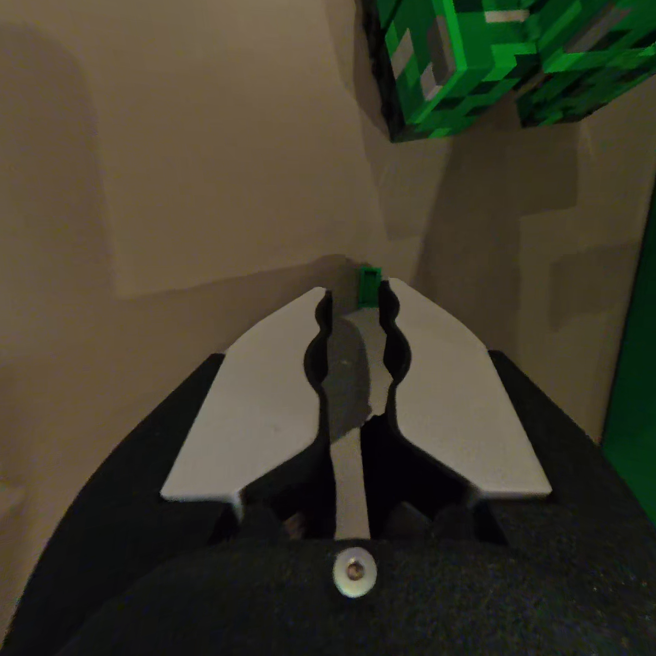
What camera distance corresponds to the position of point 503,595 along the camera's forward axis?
47mm

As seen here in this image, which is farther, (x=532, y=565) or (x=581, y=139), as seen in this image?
(x=581, y=139)

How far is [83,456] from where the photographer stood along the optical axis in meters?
0.14

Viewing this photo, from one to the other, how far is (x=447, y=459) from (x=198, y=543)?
44 mm

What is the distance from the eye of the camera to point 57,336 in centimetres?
13.4

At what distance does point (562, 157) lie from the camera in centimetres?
16.3

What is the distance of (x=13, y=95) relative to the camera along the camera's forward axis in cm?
12.8

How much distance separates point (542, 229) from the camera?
0.533 feet

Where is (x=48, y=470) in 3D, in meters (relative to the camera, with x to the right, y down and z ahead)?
(-0.093, 0.048, 0.136)

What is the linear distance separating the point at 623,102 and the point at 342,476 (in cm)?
22.3

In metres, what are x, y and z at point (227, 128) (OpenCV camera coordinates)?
(-0.036, -0.075, 0.139)

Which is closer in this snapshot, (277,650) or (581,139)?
(277,650)

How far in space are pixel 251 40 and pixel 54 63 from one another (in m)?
0.07

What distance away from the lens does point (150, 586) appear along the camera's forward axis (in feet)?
0.17

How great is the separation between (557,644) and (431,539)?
19mm

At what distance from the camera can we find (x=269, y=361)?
9.3 cm

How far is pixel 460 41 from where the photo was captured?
0.333ft

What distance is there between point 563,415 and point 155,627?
0.252 ft

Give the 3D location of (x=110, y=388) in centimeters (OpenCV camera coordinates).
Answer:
(-7.5, 2.1, 13.8)

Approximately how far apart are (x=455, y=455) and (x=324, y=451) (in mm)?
27
